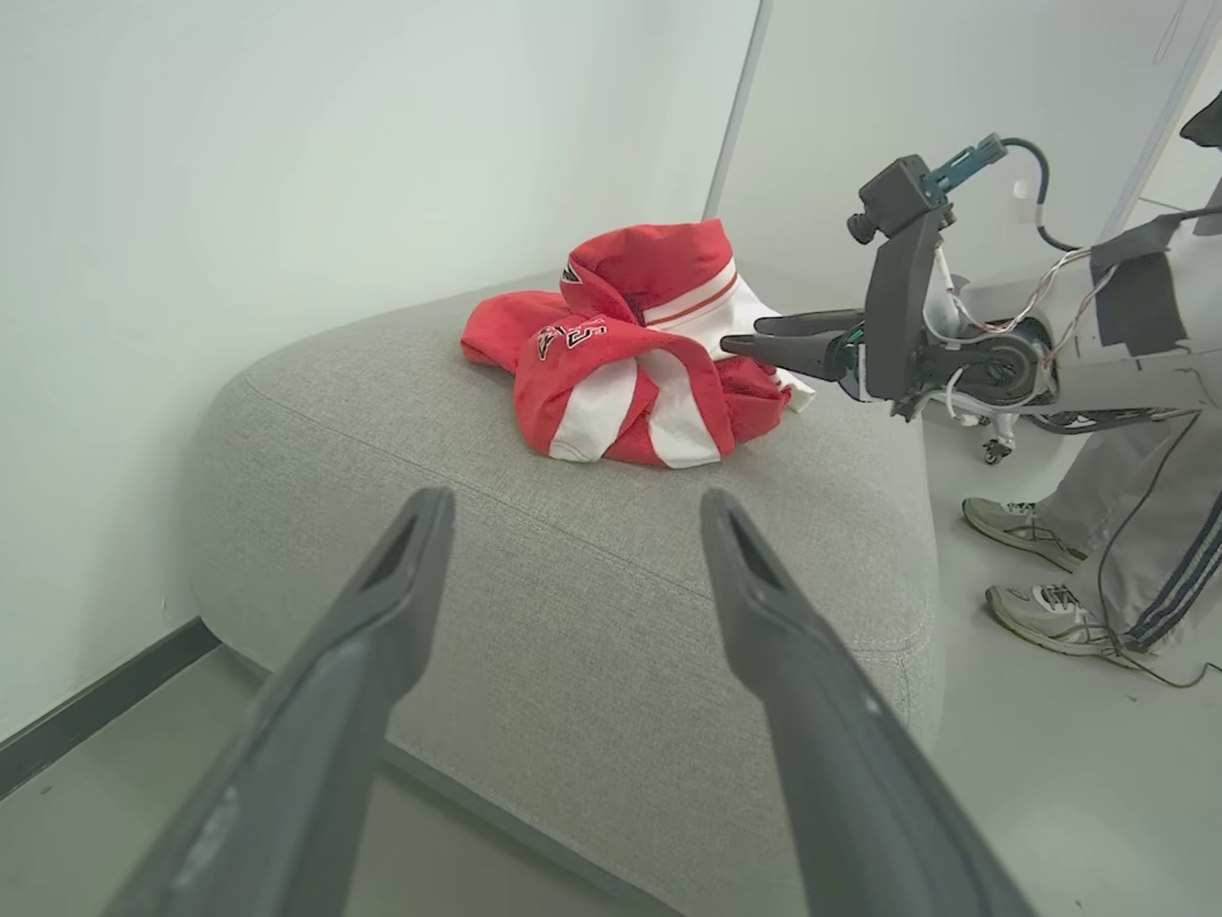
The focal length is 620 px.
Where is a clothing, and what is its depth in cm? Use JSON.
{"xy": [632, 369], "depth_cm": 39.4}
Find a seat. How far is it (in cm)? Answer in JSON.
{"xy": [364, 394], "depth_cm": 44.6}
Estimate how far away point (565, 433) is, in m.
0.389
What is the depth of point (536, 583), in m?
0.379
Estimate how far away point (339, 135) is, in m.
0.528
